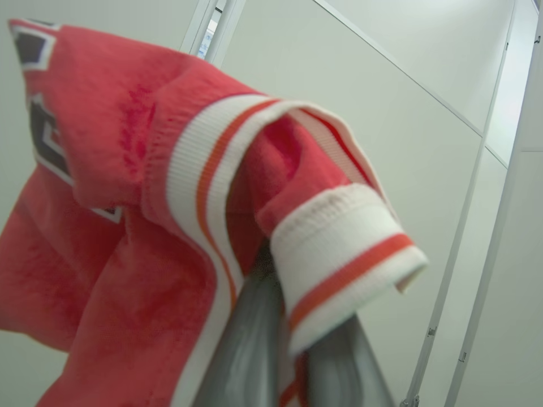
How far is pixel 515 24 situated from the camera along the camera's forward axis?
0.92 m

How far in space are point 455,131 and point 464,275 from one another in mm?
565

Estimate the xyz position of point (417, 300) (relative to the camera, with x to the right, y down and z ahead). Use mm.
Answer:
(531, 356, 962)

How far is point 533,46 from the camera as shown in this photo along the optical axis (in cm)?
99.4

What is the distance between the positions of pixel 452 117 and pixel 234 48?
30.13 inches

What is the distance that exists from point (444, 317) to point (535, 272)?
1.244 feet

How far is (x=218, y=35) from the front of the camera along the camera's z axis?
531 mm

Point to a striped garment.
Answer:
(135, 198)

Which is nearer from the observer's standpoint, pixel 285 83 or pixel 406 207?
pixel 285 83

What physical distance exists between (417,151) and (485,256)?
588 millimetres

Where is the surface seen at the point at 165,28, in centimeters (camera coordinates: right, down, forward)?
(-19.0, -31.5, 50.4)

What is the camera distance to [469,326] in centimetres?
97.6

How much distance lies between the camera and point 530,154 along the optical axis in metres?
0.91

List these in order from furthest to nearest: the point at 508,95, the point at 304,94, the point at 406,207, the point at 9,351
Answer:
the point at 508,95
the point at 406,207
the point at 304,94
the point at 9,351

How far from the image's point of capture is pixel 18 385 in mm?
476

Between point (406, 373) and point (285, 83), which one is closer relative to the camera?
point (285, 83)

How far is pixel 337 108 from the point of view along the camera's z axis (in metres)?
0.67

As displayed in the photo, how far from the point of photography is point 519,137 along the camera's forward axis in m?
0.97
